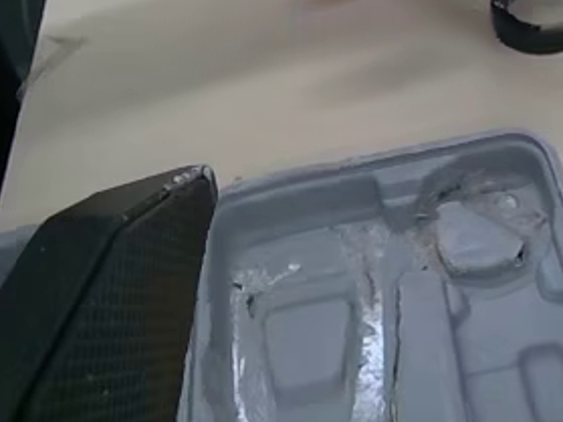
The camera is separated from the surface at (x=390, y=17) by 32.4 centimeters.
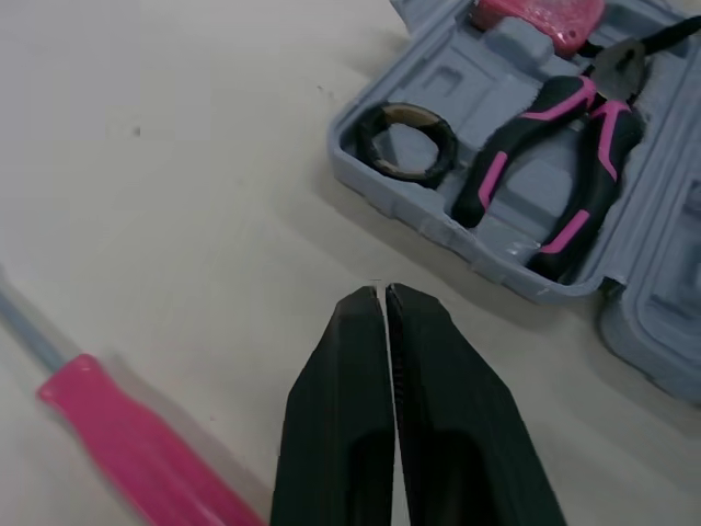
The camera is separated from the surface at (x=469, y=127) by 18.2 centimeters.
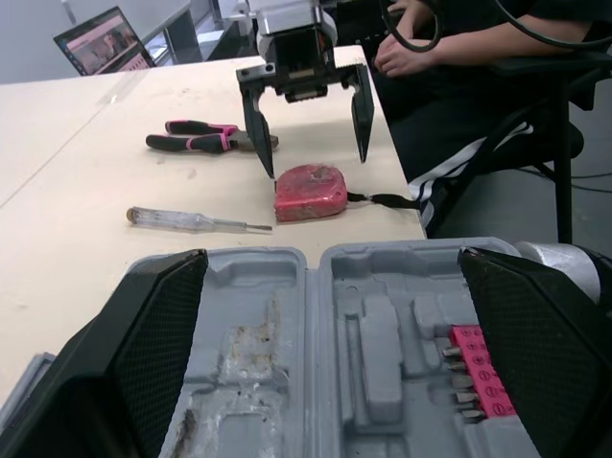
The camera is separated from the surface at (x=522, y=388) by 7.6 centimeters.
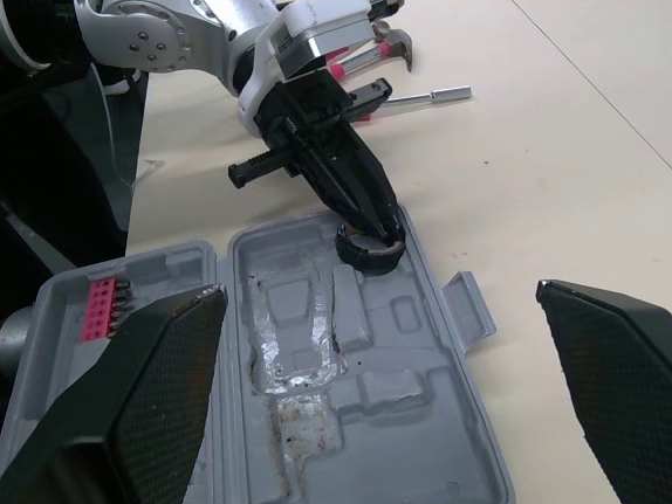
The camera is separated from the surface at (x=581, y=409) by 8.6 centimeters.
